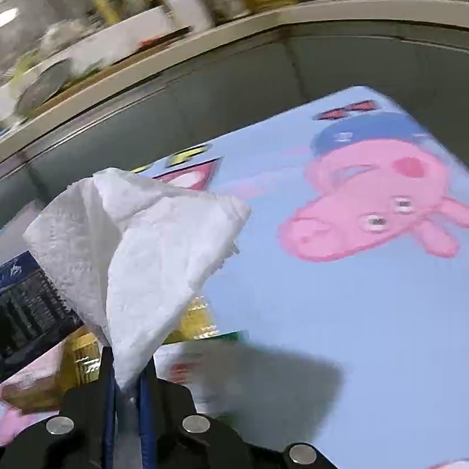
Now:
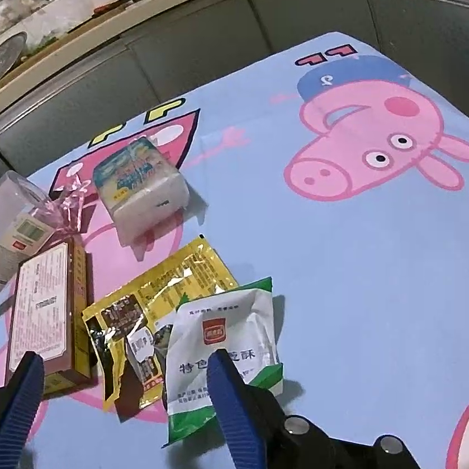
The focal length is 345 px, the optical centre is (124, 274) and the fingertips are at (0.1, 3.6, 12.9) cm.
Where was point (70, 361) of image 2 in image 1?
[54, 382]
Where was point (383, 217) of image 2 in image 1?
[369, 282]
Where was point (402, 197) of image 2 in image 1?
[392, 262]
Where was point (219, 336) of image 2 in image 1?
[185, 379]
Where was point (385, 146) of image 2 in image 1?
[385, 209]
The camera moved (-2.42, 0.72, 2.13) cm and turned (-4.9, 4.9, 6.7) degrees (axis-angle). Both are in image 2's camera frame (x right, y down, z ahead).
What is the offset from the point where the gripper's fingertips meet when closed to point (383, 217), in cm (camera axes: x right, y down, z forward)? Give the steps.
Same point in image 1: (369, 282)
Lens distortion: too large to triangulate
Depth ≈ 16.7 cm
Right of the camera ≈ 16.1 cm
Down from the camera ≈ -3.5 cm
From the fingertips = (right, down, depth) − fingertips = (16.1, -3.5, 16.7) − (0.1, 3.6, 12.9) = (16.0, -7.1, 3.8) cm
Between the fingers? no
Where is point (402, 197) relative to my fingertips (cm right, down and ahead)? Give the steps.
Same point in image 1: (392, 262)
Lens distortion: too large to triangulate
Depth ≈ 16.4 cm
Right of the camera ≈ 18.0 cm
Down from the camera ≈ -5.0 cm
From the fingertips = (right, down, depth) − fingertips = (18.0, -5.0, 16.4) − (0.1, 3.6, 12.9) = (17.9, -8.6, 3.5) cm
Between the fingers? no
